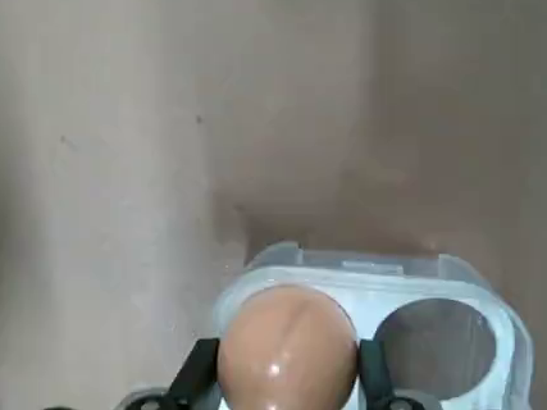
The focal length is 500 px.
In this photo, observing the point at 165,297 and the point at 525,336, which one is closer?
the point at 525,336

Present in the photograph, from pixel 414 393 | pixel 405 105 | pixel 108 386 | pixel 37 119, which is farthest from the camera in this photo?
pixel 108 386

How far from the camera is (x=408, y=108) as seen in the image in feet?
0.56

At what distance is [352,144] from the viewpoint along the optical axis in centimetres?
17.7

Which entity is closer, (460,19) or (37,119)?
(460,19)

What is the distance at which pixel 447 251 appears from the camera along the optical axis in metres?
0.18

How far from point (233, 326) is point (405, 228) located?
0.250 feet

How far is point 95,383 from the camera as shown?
0.711ft

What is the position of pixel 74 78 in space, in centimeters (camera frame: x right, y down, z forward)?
(-7.2, -4.6, 18.7)

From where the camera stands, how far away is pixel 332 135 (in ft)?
0.58

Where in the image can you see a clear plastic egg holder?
(475,332)

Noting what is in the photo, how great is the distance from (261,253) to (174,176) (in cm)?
4.4

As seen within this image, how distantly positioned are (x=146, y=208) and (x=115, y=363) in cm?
7.0

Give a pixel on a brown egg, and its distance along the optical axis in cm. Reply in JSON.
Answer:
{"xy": [286, 360], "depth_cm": 12.9}

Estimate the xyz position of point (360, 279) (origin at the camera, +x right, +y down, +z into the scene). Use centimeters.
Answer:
(2.8, 2.4, 15.5)

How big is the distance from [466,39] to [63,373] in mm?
207

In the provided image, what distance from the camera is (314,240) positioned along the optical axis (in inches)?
7.37

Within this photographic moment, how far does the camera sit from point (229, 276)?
19.6 cm

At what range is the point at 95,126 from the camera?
0.19 meters
